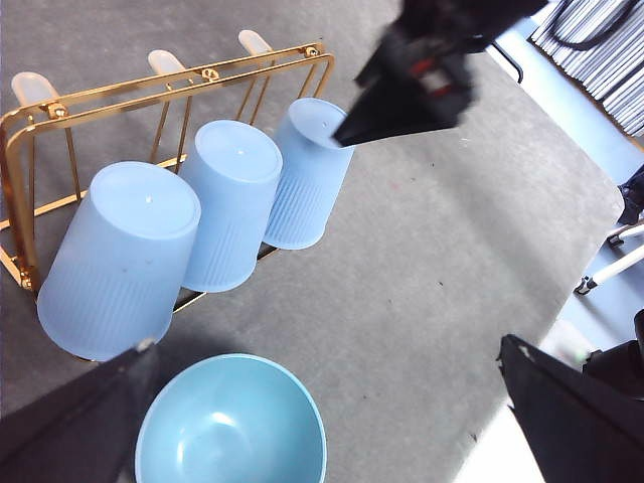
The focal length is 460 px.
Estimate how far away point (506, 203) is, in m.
0.655
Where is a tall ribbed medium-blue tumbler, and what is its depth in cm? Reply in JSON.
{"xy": [316, 161], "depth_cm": 33.9}
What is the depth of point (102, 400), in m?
0.097
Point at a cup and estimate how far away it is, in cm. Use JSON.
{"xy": [108, 294], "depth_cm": 25.4}
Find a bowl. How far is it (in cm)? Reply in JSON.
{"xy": [235, 420], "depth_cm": 33.9}
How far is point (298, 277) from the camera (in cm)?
44.1
